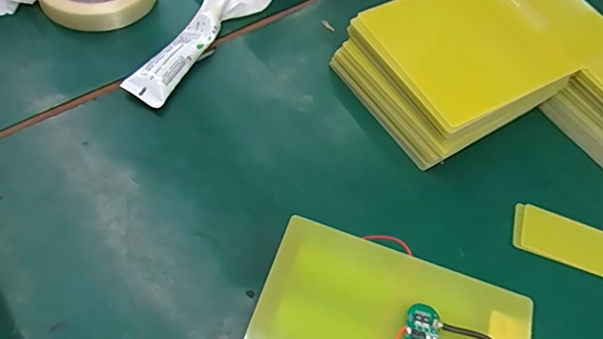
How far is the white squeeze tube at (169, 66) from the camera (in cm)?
43.1
